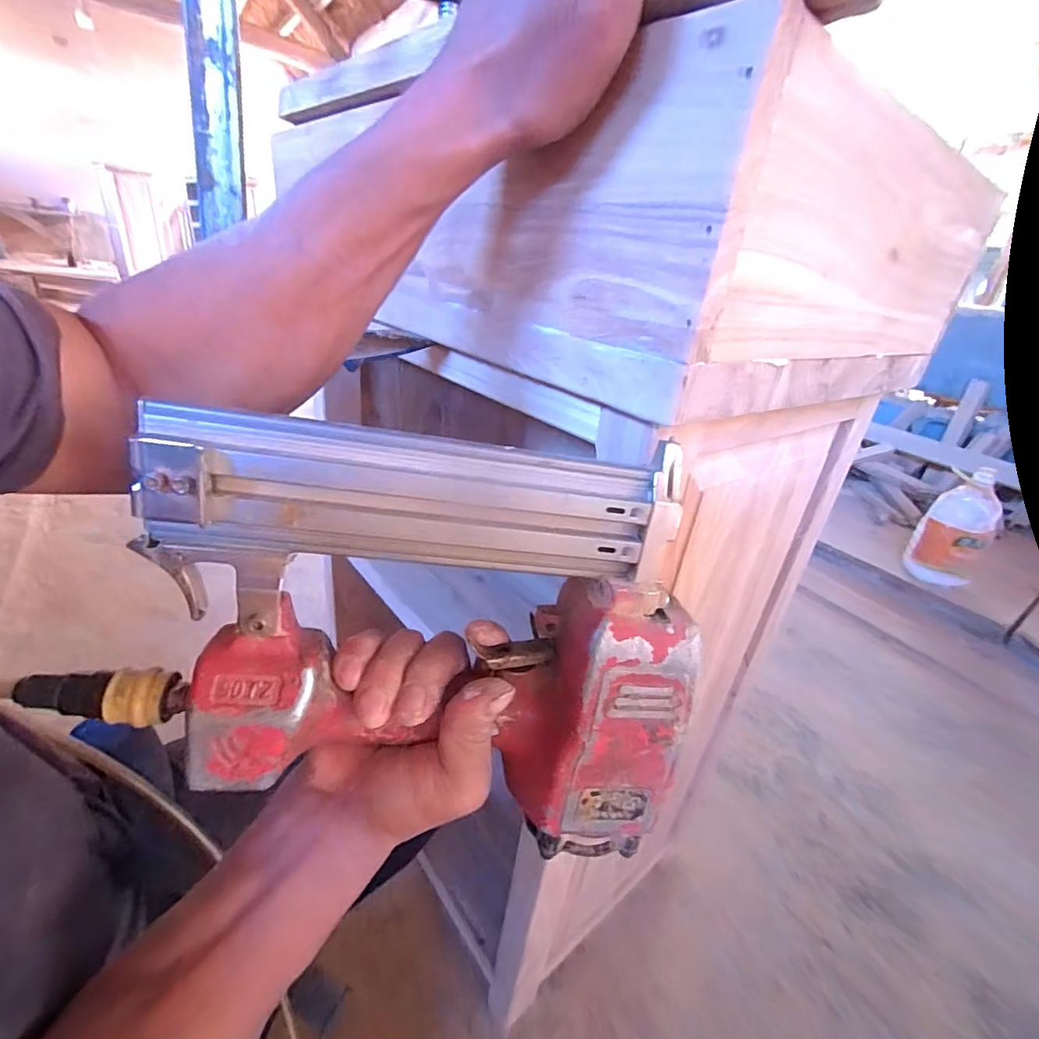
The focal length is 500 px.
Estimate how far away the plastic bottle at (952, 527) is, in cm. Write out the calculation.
Opposite edges: (993, 471), (922, 582)
True span ≈ 38.5 cm
Apparent span = √((993 - 922)² + (582 - 471)²) = 132 px
Depth = focal length × true span / apparent span = 500 × 38.5 / 132 = 145.8 cm
